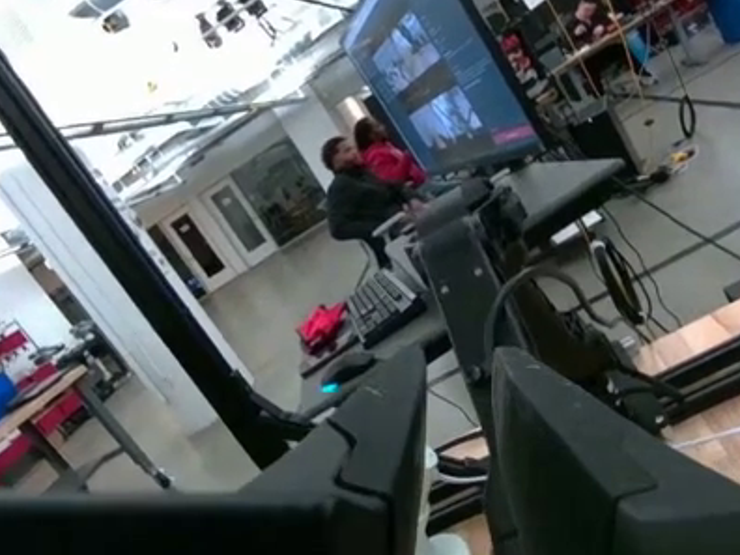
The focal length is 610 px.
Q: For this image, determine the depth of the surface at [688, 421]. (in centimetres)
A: Close to 64.7 cm.
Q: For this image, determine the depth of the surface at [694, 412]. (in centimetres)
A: Close to 64.9 cm.
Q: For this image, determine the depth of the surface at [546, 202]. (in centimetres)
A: Close to 115.4 cm.
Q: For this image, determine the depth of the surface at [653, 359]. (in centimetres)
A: Close to 77.1 cm.
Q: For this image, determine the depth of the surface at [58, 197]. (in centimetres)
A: Close to 65.9 cm.
